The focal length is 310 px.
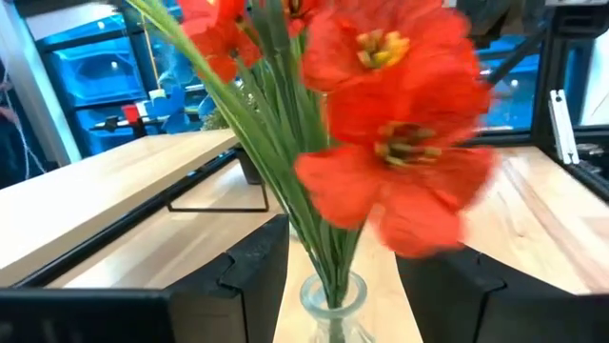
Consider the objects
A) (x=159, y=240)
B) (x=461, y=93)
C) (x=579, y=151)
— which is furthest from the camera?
(x=579, y=151)

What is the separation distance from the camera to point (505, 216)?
16.79 inches

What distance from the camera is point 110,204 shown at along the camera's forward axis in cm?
25.3

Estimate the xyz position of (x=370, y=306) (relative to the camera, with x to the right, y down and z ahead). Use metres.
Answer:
(0.064, 0.133, 0.310)

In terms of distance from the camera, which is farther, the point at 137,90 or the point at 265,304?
the point at 137,90

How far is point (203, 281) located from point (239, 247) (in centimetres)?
1.8

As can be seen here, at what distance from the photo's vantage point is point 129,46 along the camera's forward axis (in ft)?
11.437

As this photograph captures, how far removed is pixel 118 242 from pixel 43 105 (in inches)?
171.66

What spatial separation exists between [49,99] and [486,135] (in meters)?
4.712

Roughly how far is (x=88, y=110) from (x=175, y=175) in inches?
171.59

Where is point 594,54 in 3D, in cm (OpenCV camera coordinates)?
(236.5, -98.5, 251.2)

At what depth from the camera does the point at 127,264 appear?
437mm

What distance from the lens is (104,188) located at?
0.295m

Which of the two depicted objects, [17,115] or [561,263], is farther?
[17,115]

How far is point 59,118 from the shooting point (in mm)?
3773

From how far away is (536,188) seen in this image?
490mm

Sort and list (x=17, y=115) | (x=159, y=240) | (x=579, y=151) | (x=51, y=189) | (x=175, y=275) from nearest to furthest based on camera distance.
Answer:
(x=51, y=189), (x=175, y=275), (x=159, y=240), (x=579, y=151), (x=17, y=115)

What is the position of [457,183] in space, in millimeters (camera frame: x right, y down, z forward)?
(33, 2, 67)

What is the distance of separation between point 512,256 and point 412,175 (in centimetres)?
36.1

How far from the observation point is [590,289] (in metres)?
0.293

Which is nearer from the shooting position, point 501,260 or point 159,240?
point 501,260

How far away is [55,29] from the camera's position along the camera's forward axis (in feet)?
12.343

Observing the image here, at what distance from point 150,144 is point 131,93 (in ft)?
12.446
